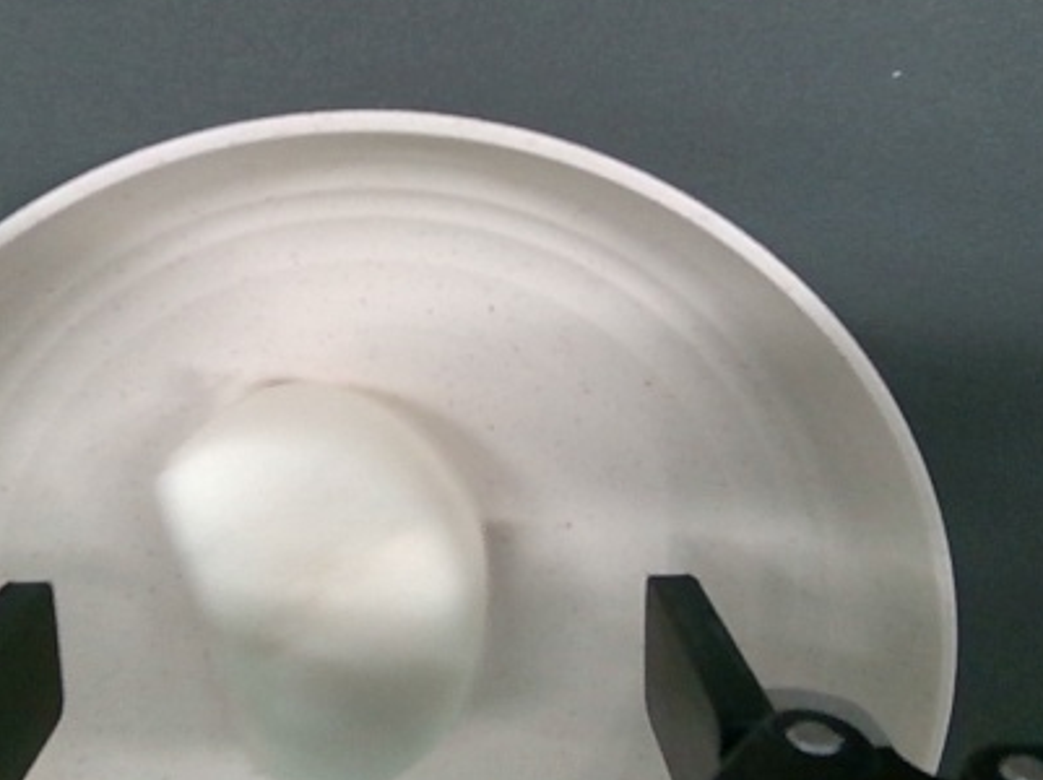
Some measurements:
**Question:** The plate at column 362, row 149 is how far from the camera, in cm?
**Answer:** 16.3

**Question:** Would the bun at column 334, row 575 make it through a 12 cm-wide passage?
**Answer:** Yes.

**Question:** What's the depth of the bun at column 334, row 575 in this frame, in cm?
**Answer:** 18.3

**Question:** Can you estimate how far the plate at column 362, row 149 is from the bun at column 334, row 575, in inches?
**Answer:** 3.1

